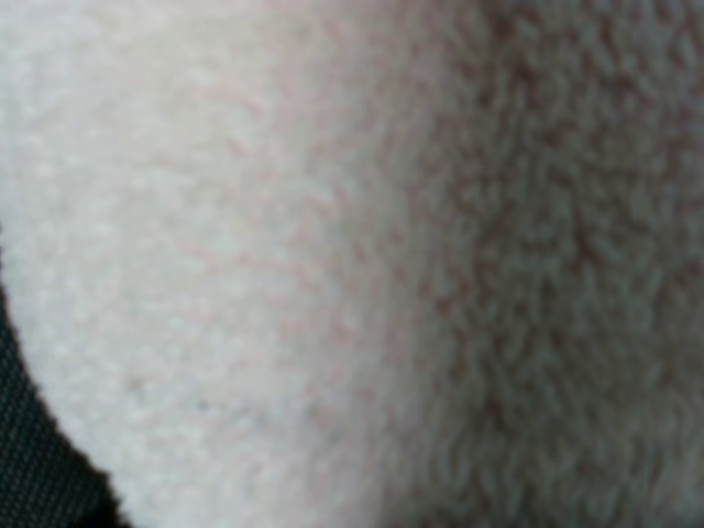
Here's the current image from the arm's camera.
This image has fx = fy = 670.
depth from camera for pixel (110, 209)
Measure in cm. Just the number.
5.0
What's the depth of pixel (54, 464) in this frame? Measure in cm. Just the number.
13.1
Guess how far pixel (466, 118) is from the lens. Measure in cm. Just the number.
4.4
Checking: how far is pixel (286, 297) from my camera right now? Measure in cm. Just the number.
4.9
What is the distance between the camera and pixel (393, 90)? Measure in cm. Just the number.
4.4
